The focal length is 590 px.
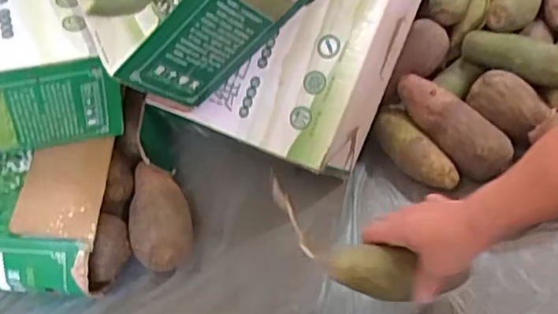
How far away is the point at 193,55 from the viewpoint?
64.4 centimetres

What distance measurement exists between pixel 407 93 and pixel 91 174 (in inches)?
16.71

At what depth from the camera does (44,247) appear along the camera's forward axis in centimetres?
65.8

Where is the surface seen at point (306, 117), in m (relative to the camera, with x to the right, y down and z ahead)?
(0.033, -0.047, 0.704)

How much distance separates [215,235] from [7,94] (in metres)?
0.307

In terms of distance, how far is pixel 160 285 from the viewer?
74.3cm

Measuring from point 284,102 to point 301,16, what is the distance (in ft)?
0.345

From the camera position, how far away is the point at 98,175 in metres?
0.747

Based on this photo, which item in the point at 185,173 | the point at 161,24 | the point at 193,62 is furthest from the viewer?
the point at 185,173

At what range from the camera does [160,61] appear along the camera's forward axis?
63.4 cm

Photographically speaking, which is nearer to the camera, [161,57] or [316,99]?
[161,57]

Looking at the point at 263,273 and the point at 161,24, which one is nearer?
the point at 161,24

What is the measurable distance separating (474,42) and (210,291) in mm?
497

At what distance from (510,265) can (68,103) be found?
1.867ft

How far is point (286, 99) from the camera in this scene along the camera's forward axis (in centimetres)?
71.7

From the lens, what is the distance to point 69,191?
0.713 metres

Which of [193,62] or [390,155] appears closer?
[193,62]

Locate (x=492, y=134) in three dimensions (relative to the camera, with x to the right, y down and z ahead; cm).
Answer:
(27.7, -2.9, 76.3)

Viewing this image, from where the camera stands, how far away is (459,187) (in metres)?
0.784

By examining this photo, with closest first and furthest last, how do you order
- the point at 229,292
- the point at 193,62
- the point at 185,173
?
the point at 193,62 → the point at 229,292 → the point at 185,173

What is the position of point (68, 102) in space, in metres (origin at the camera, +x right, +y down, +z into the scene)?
(-0.246, -0.064, 0.690)

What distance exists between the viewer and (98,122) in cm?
73.6

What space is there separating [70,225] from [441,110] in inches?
19.09
